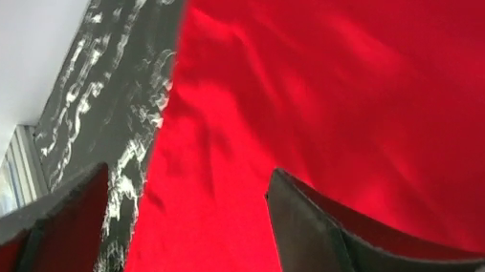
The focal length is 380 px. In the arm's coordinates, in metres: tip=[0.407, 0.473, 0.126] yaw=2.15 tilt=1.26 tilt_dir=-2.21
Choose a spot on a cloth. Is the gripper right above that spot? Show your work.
Cloth: at (332, 65)
Going straight down, the gripper lands at: (319, 187)
Error right in the picture ≈ 0.017 m
Error up in the picture ≈ 0.070 m
Picture right, in the arm's axes = (cos(yaw), sin(yaw)) = (cos(2.15), sin(2.15)) = (-0.547, 0.837)
Picture up, in the arm's axes = (-sin(yaw), cos(yaw)) = (-0.837, -0.547)
Move = error right · picture right + error up · picture up = 0.017 · (-0.547, 0.837) + 0.070 · (-0.837, -0.547) = (-0.068, -0.024) m
New position = tip + move = (0.407, 0.473) + (-0.068, -0.024) = (0.339, 0.449) m
Distance to move = √((-0.068)² + (-0.024)²) = 0.072 m
Lined up (within 0.02 m)? 0.072 ≥ 0.02, so no
